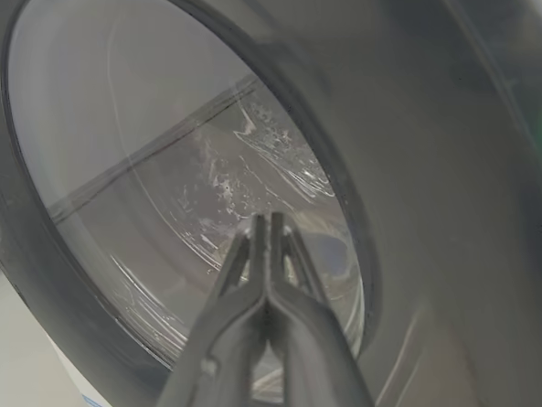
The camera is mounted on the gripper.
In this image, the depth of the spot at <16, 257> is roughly 37 centimetres.
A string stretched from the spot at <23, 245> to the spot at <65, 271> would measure 4 centimetres.
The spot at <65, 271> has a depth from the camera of 38 centimetres.
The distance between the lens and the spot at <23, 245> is 37 centimetres.
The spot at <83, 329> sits 39 centimetres from the camera.
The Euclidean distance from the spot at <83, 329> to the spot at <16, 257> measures 8 centimetres.
